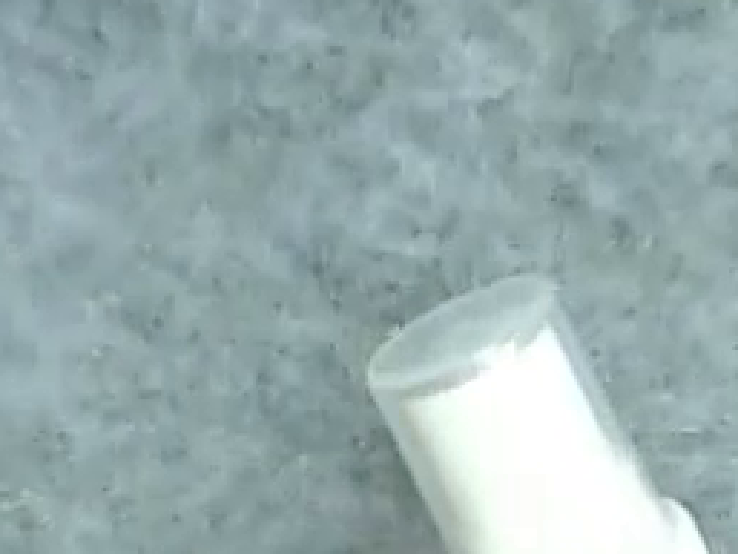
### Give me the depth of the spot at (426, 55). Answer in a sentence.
The distance from the camera to the spot at (426, 55) is 5.1 in.

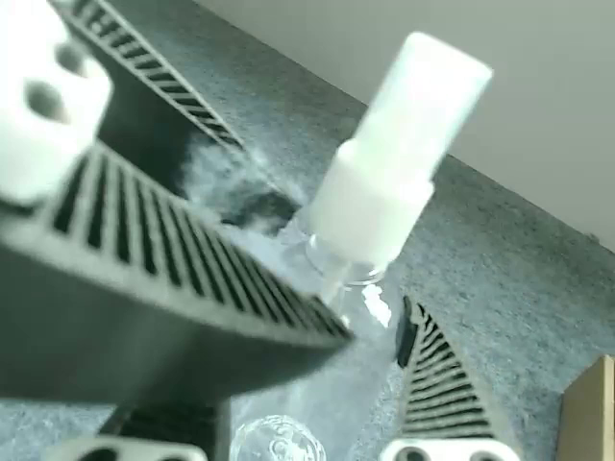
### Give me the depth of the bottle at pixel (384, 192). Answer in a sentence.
The distance from the camera to the bottle at pixel (384, 192) is 3.2 in.

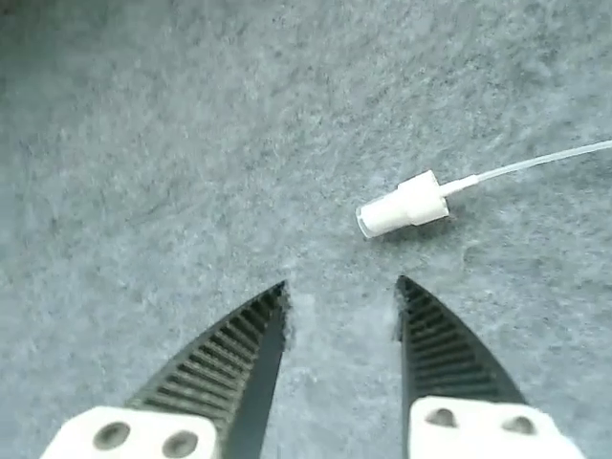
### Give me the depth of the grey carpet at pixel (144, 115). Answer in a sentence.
The distance from the camera to the grey carpet at pixel (144, 115) is 10.8 in.

